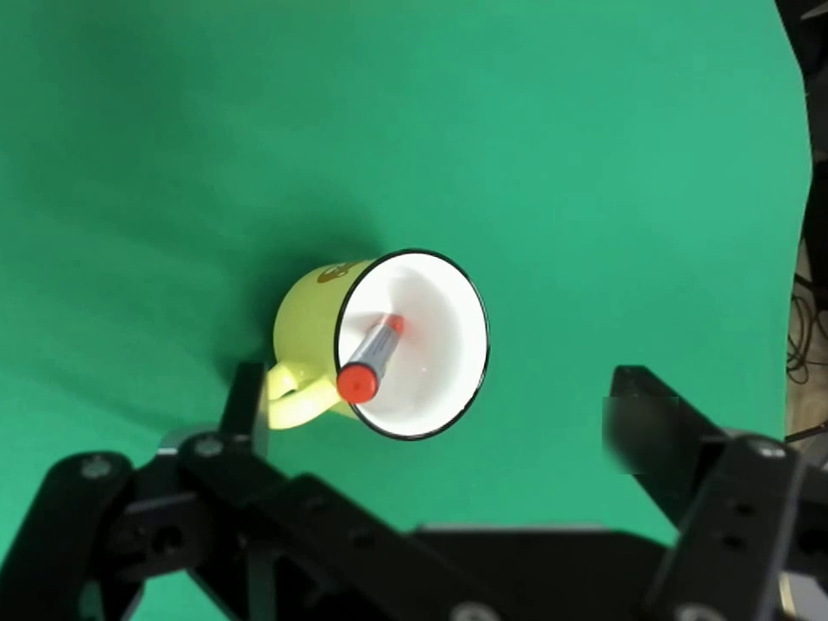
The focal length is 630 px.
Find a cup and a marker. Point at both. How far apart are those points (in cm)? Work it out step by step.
Cup: at (410, 285), depth: about 35.5 cm
Marker: at (360, 376), depth: about 27.1 cm
Gap in the image plane: about 5.4 cm
Depth gap = 35.5 - 27.1 = 8.4 cm
Total distance = sqrt(gap in the image plane^2 + depth gap^2) = sqrt(5.4^2 + 8.4^2) = 10.0 cm
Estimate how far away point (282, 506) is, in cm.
9.2
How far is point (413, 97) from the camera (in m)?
0.411
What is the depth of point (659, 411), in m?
0.136
